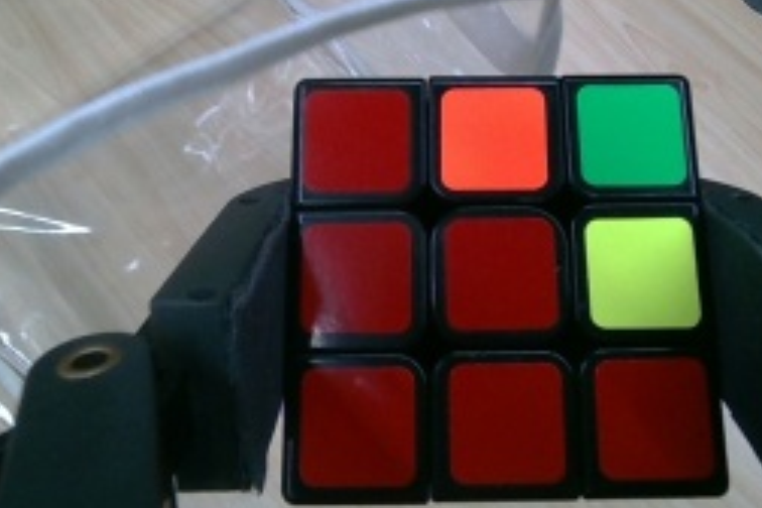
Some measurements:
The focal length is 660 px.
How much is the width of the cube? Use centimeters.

About 5.5 cm

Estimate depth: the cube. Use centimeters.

About 8.8 cm

